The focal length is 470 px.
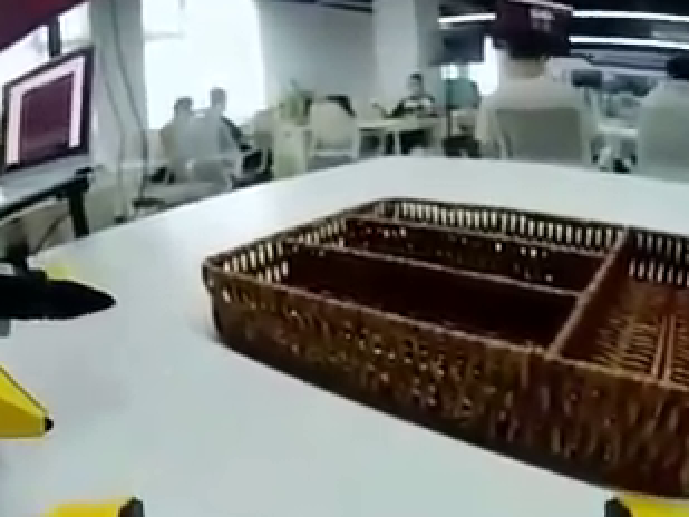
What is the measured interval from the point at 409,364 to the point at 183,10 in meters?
4.92

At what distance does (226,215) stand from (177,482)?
0.59m

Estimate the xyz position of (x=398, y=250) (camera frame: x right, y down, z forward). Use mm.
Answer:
(47, -7, 413)

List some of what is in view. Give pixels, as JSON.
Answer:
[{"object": "wicker basket", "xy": [498, 337]}]

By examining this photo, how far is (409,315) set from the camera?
1.047ft

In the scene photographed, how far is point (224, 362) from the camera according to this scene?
299mm

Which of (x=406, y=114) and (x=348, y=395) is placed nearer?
(x=348, y=395)

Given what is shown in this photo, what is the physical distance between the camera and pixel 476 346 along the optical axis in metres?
0.20

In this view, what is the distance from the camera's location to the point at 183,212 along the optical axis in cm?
81.0

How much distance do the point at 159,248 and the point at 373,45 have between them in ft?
18.93

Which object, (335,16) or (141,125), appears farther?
(335,16)

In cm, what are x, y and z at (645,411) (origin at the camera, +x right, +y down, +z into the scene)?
(11.8, 5.7, 15.2)

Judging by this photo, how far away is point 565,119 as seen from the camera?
5.936 ft

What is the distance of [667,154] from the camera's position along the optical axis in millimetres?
1754

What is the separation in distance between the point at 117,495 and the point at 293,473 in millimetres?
86

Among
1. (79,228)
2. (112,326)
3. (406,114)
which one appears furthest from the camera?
(406,114)

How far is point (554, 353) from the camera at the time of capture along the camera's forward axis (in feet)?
0.61

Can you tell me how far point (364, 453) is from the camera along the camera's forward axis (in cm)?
20.7
